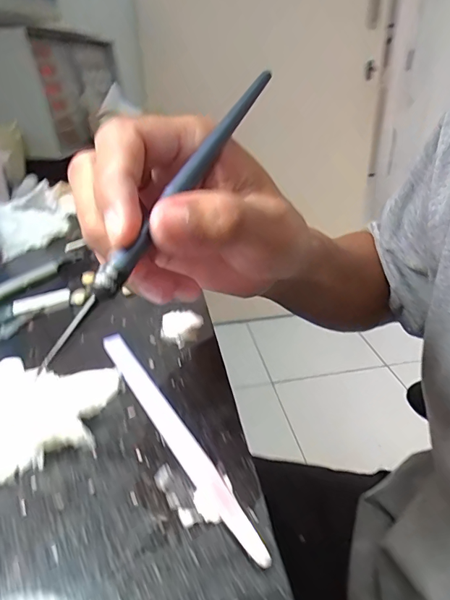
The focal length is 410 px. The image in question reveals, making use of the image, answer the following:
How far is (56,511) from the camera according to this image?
0.14m

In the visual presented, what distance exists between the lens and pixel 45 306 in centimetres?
26.0

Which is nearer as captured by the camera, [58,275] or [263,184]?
[263,184]

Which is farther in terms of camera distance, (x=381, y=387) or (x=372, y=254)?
(x=381, y=387)

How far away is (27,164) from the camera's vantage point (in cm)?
75.2

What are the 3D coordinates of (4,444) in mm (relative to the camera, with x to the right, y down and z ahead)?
(-85, 56, 159)

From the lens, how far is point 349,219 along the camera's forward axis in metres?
1.50

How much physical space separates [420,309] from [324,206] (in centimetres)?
114.1

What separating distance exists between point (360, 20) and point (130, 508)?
1468 mm

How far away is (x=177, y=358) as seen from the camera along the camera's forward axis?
21.6 cm

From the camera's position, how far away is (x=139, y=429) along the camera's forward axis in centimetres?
17.3

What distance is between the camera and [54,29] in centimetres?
77.2

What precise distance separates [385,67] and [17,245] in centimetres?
137.5

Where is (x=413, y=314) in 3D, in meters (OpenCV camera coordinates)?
(0.163, 0.012, 0.356)

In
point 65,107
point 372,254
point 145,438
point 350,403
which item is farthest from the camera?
point 350,403

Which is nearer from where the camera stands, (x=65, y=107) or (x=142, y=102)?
(x=65, y=107)

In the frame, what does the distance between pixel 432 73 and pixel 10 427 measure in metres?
1.64

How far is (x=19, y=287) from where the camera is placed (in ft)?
0.94

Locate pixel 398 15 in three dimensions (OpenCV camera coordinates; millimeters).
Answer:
(532, -871, 1264)

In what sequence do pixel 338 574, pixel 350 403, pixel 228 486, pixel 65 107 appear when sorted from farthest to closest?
1. pixel 350 403
2. pixel 65 107
3. pixel 338 574
4. pixel 228 486

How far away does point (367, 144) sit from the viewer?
4.610 ft

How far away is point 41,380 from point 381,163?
1.51m

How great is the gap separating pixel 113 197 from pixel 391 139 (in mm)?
1531
